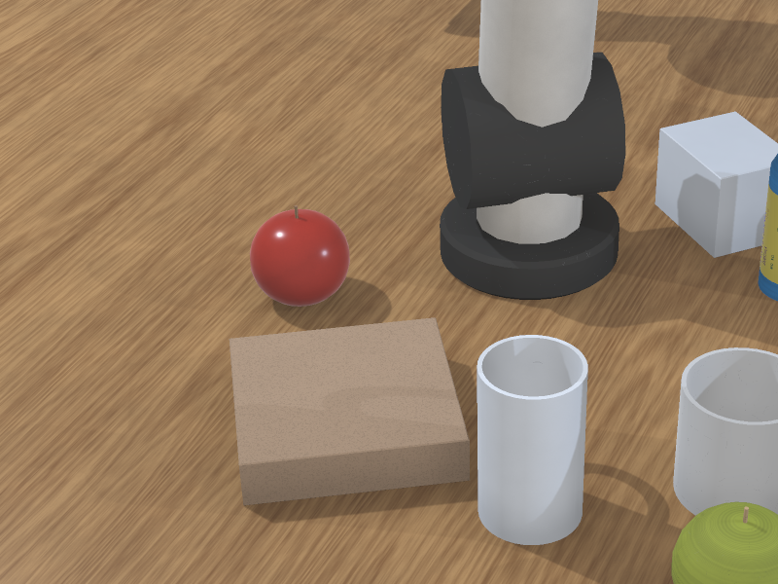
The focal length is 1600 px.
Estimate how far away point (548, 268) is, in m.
1.222
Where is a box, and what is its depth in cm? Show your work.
Position in the image: (346, 412)
Edge pixels: (235, 422), (457, 399)
Size in pixels = sqrt((457 - 235)**2 + (422 - 399)**2) = 223 px
Physical size ~ 15.0 cm
Distance = focal length * physical size / size in pixels = 1600 * 15.0 / 223 = 107.6 cm
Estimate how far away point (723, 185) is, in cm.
124.7
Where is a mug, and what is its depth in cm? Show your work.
Position in the image: (531, 438)
Edge pixels: (532, 335), (532, 544)
Size in pixels = 544 - 335 = 209 px
Physical size ~ 13.2 cm
Distance = focal length * physical size / size in pixels = 1600 * 13.2 / 209 = 101.1 cm
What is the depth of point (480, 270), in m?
1.238
